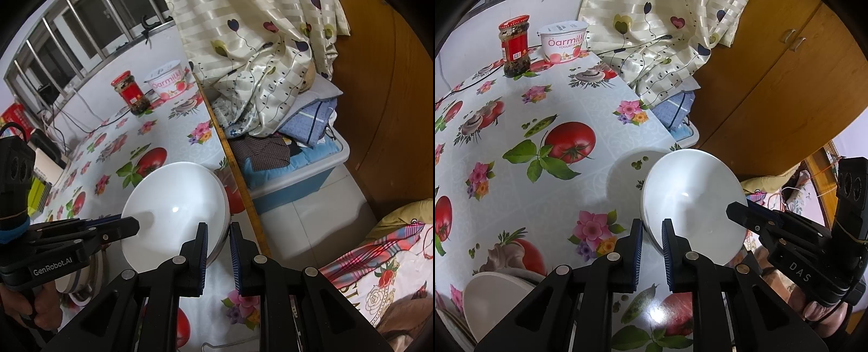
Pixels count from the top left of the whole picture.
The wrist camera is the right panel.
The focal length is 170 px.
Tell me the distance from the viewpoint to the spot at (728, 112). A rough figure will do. 74 cm.
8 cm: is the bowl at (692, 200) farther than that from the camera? Yes.
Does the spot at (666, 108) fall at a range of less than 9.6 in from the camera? No.
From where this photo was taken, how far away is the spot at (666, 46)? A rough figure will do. 39 cm.
